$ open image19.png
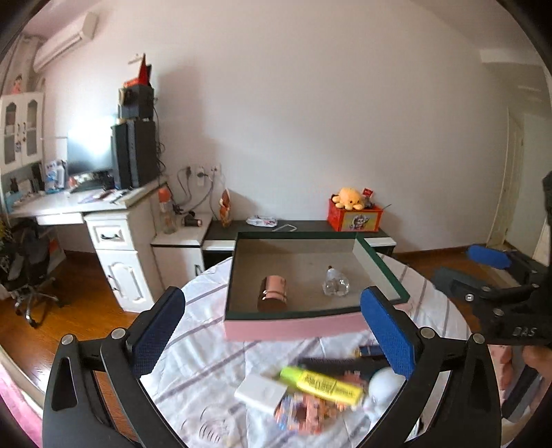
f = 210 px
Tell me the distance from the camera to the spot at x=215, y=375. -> about 0.21 m
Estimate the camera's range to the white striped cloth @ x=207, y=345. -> about 0.25 m
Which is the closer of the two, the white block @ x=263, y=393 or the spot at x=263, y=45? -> the white block @ x=263, y=393
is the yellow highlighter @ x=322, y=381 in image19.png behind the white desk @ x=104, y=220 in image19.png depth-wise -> no
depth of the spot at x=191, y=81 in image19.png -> about 1.01 m
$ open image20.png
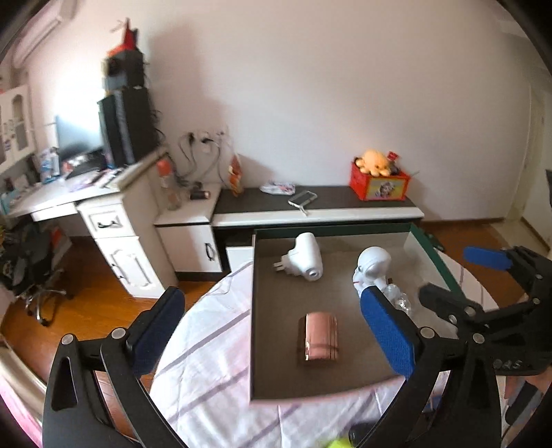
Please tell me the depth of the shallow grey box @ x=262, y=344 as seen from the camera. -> about 0.21 m
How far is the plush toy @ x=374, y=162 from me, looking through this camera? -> about 0.99 m
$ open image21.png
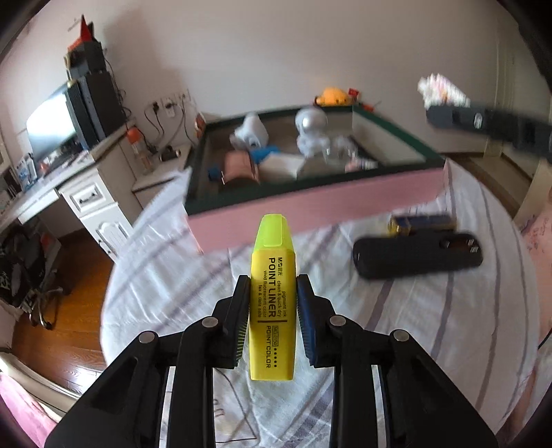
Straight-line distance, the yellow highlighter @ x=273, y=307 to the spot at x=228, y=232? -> about 0.09 m
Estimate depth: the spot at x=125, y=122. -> about 0.88 m
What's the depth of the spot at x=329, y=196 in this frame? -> about 0.17 m
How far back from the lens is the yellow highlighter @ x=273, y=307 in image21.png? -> about 0.10 m
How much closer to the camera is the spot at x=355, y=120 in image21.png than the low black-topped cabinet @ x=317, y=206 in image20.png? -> 0.71 m
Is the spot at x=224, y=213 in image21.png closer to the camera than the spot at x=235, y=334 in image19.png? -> yes
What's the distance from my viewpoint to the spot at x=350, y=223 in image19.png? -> about 1.25 m
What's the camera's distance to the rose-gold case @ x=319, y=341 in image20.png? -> about 0.18 m
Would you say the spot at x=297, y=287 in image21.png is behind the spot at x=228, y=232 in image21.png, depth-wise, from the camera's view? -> no
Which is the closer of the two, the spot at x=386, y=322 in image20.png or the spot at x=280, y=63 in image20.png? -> the spot at x=386, y=322 in image20.png
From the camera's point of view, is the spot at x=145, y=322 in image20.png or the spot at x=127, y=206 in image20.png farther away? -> the spot at x=127, y=206 in image20.png
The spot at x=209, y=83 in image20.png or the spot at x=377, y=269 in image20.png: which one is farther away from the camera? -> the spot at x=209, y=83 in image20.png
